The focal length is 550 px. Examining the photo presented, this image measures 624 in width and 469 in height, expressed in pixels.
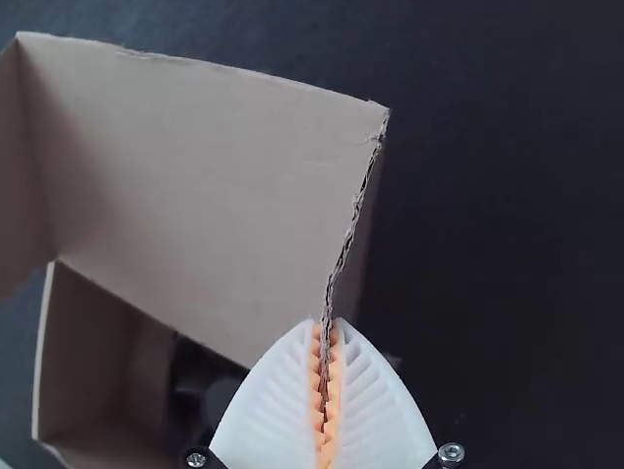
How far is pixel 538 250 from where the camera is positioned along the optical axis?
0.852 feet

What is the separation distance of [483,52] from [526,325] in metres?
0.149

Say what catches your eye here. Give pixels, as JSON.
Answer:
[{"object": "upright lid", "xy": [193, 195]}]

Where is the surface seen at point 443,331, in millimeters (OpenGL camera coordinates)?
(69, -51, -277)

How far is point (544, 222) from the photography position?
259mm

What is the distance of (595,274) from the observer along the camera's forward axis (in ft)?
0.813

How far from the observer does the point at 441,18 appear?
278 millimetres

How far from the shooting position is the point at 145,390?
1.121ft

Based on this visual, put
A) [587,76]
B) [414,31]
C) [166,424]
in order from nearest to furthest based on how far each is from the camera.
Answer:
[587,76], [414,31], [166,424]

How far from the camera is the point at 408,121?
0.934 ft

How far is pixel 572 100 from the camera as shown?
0.829ft

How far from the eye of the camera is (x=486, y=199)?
27.0 cm

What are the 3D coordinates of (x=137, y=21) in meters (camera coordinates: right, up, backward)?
(-0.129, 0.159, -0.352)

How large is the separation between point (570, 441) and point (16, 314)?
1.405 ft

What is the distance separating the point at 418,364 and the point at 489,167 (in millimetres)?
111

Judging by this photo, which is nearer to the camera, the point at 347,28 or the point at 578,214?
the point at 578,214

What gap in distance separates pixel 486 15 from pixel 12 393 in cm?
48.4

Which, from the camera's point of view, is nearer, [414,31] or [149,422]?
[414,31]
